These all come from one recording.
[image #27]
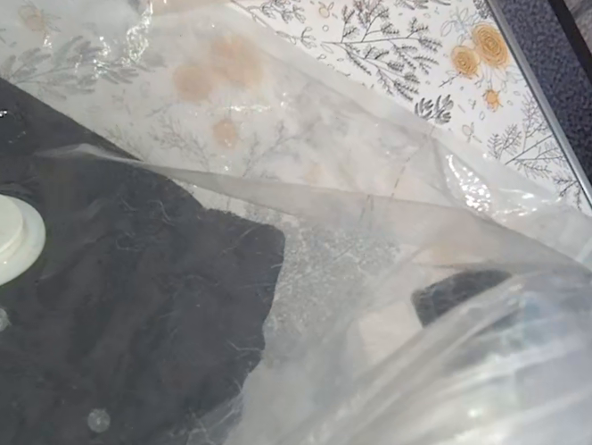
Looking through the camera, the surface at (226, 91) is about 41.5 centimeters away.
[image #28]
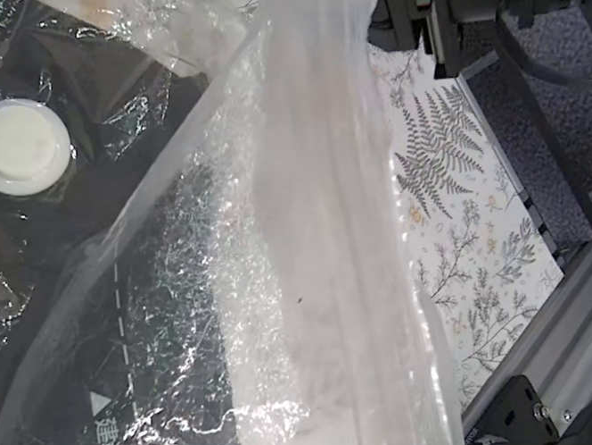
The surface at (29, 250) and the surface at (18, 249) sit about 0.6 centimeters from each other.
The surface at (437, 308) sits 50.9 centimeters from the camera.
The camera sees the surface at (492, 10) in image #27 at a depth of 62.6 centimeters.
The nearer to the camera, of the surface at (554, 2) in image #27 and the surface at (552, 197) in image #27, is the surface at (552, 197) in image #27.
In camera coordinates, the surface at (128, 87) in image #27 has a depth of 37.9 centimeters.
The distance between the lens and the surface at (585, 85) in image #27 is 63.3 centimeters.
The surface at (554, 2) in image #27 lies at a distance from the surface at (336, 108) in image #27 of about 30.5 centimeters.
